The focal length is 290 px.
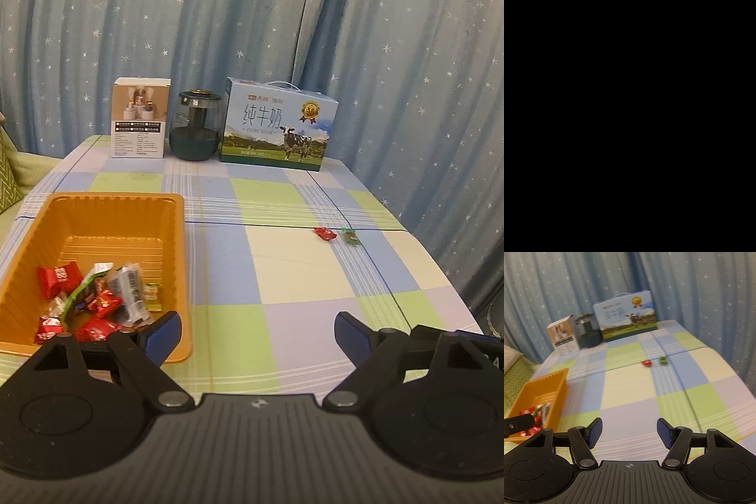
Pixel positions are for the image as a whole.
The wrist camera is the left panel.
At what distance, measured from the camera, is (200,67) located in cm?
79.2

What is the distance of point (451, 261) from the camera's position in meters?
1.074

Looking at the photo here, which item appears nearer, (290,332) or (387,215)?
(290,332)

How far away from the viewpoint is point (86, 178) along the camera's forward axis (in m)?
0.524

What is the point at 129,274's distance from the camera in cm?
32.4

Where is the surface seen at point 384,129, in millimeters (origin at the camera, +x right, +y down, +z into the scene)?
(443, -408, 836)

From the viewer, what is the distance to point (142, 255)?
39.7 centimetres

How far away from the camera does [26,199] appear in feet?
1.412

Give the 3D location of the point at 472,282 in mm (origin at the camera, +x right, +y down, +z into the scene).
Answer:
(1055, 152, 1088)

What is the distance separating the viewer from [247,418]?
0.055 m

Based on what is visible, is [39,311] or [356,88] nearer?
[39,311]

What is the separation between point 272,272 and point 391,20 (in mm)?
869

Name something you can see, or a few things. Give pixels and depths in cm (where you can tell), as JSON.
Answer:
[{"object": "dark glass jar", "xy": [195, 126]}, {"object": "milk carton box", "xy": [277, 124], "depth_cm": 65.7}, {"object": "orange tray", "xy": [118, 217], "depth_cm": 39.9}, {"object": "red candy", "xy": [324, 234], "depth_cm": 50.6}, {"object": "table", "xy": [297, 272], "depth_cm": 43.3}, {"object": "green candy", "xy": [350, 236], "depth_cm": 51.5}]

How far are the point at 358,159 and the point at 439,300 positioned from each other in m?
0.629

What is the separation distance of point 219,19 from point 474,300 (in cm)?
167.2

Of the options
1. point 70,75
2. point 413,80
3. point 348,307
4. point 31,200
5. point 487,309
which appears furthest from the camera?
point 487,309

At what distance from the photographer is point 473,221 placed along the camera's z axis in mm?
950

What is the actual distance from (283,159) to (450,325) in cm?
54.8
